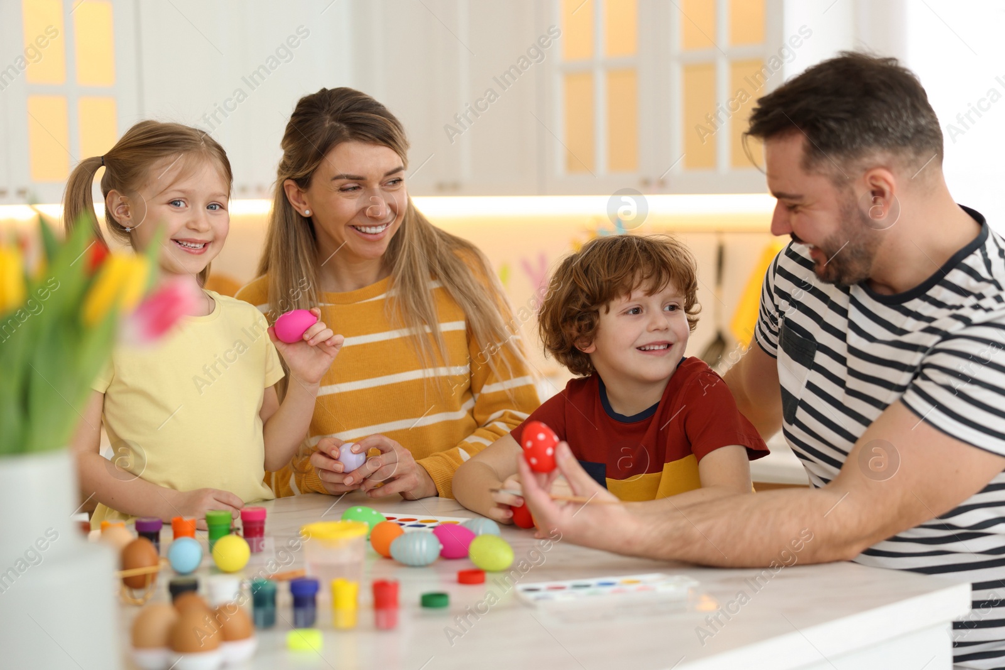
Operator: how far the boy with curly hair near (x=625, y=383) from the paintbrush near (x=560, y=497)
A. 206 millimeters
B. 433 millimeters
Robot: B. 433 millimeters
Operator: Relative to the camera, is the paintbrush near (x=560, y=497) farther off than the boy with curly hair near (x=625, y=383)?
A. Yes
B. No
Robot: B. No
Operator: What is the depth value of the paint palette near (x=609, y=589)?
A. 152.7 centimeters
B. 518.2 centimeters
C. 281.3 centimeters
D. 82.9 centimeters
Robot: A. 152.7 centimeters
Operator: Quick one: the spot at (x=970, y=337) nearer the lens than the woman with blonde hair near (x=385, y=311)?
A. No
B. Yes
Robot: B. Yes
